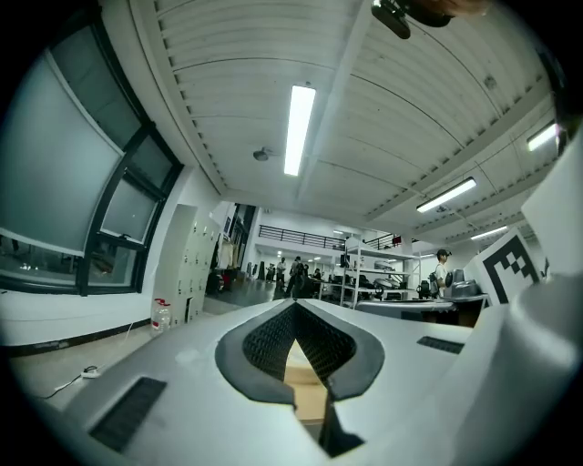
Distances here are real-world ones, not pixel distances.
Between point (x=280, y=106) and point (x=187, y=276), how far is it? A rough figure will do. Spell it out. Two hundred forty-seven centimetres
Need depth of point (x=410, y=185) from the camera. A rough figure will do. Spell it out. One hundred ninety-two centimetres
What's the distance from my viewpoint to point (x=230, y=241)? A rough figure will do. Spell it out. Three hundred forty-four centimetres
